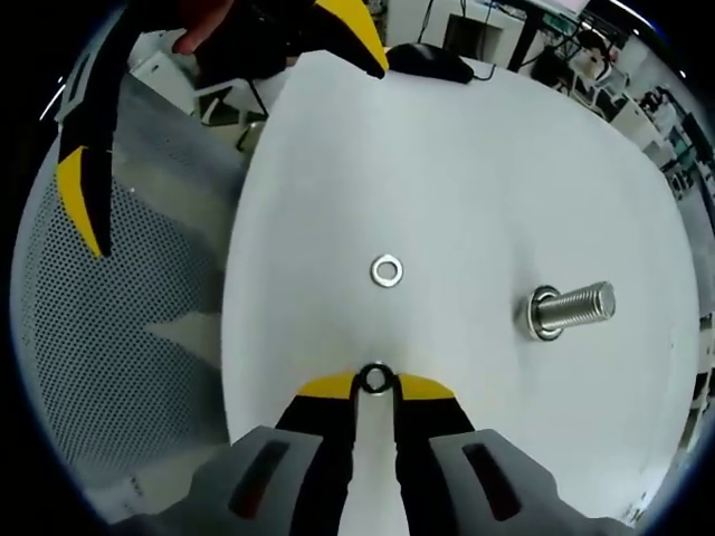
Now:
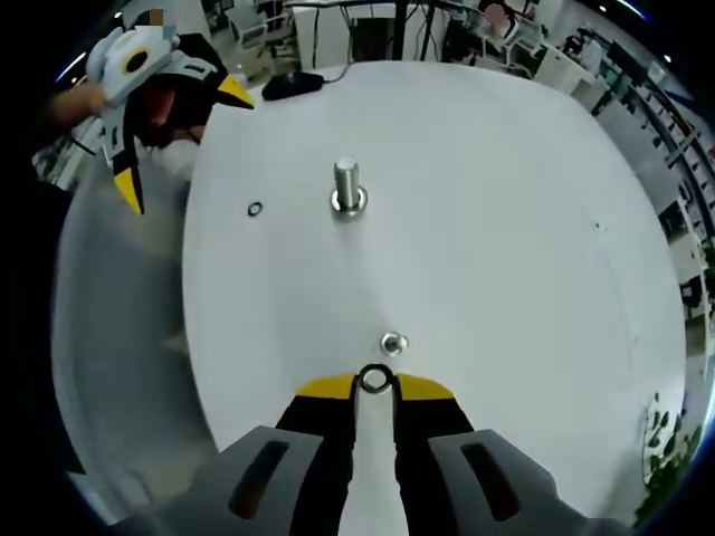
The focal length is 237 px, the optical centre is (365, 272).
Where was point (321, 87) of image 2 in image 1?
[468, 82]
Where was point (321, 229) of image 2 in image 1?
[496, 347]
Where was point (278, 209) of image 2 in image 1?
[433, 287]
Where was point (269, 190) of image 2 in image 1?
[416, 238]
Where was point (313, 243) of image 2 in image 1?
[481, 370]
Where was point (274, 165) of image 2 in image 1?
[421, 188]
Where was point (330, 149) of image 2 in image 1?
[508, 193]
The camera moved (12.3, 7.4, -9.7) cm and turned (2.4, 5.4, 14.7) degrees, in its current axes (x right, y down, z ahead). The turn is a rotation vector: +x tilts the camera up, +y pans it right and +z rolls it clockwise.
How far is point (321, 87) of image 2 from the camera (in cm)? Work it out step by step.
In image 1: (468, 82)
Lens distortion: too large to triangulate
Estimated depth ~ 31.2 cm
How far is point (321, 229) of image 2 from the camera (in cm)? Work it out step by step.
In image 1: (496, 347)
Lens distortion: too large to triangulate
Estimated depth ~ 22.9 cm
